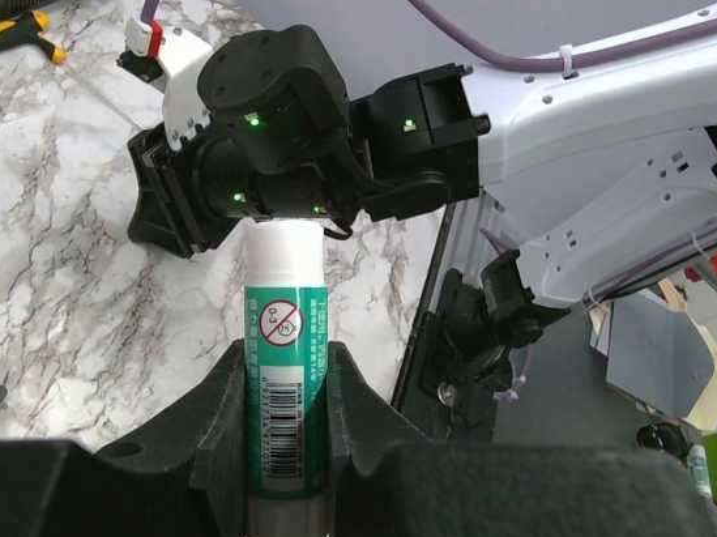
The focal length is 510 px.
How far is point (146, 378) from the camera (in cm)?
41.0
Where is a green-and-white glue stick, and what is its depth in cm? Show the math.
Position in the image: (286, 301)
Endpoints: (247, 387), (321, 387)
Apparent span = 321 − 247 = 74 px
Actual span ≈ 1.7 cm
Distance = focal length × actual span / apparent span = 510 × 1.7 / 74 = 11.7 cm
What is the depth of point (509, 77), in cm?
31.0
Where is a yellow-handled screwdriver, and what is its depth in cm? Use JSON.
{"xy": [21, 30], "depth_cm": 47.7}
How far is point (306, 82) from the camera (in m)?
0.267
